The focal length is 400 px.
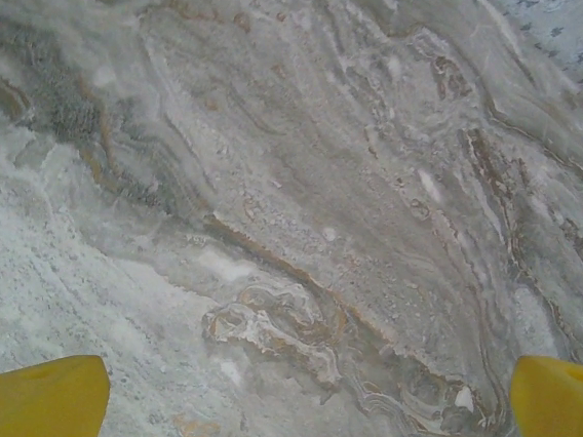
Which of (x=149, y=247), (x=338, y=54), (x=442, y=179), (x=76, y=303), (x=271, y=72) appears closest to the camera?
(x=76, y=303)

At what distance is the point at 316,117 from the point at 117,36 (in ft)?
0.473

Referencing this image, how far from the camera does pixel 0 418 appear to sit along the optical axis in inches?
2.48

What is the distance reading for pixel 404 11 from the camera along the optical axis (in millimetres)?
380

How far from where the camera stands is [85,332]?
216 mm

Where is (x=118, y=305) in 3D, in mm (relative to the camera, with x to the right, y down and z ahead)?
(-97, 48, 226)

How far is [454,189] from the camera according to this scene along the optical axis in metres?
0.362

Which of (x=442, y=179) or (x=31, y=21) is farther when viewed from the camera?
(x=442, y=179)

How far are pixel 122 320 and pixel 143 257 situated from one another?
37 mm

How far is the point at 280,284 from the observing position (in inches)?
10.64

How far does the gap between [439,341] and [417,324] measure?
0.089ft

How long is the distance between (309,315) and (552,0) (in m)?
0.447

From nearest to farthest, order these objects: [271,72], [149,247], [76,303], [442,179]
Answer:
[76,303]
[149,247]
[271,72]
[442,179]

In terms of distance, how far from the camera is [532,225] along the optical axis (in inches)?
15.84

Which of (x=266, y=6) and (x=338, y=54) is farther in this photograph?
(x=338, y=54)

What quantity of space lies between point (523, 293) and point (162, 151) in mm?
347

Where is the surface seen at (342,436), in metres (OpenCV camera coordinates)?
(0.035, 0.148, 0.268)

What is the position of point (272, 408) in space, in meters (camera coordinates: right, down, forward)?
(-0.012, 0.120, 0.251)

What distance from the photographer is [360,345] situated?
0.945 feet

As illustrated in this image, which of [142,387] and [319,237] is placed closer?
[142,387]

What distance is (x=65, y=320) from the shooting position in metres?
0.213

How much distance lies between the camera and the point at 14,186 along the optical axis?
0.708 feet

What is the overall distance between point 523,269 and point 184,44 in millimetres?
359
